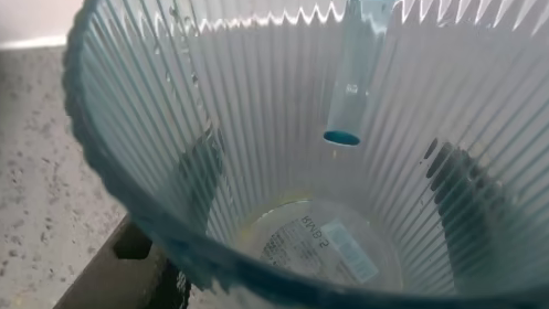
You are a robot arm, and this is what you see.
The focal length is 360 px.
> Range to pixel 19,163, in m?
About 0.198 meters.
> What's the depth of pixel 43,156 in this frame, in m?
About 0.201 meters.
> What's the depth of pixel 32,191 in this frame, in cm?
About 19.0 centimeters.
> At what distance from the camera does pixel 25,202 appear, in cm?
About 18.7 centimeters.
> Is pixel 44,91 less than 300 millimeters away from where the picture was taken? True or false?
True.
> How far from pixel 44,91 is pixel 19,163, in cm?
About 5.0 centimeters.
